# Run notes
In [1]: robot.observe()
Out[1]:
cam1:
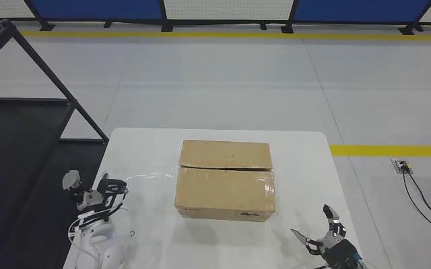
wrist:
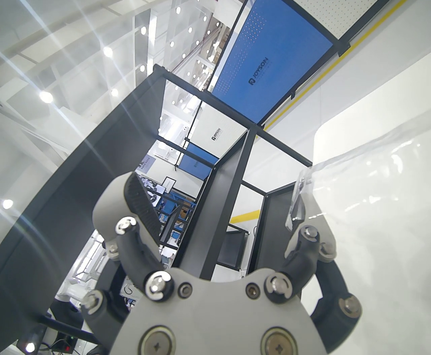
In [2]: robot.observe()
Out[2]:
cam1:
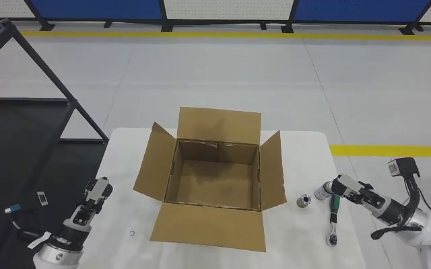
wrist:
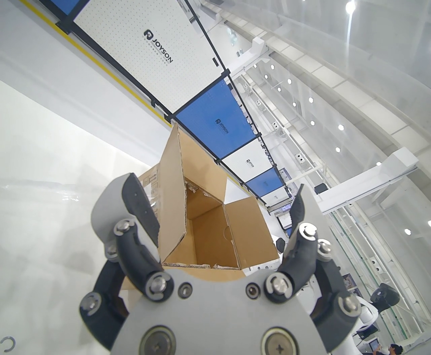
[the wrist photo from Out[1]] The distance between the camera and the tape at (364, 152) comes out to 25 centimetres.
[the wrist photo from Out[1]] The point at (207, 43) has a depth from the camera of 474 centimetres.
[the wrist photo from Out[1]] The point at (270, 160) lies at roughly 191 centimetres from the camera.
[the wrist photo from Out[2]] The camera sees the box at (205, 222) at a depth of 60 centimetres.
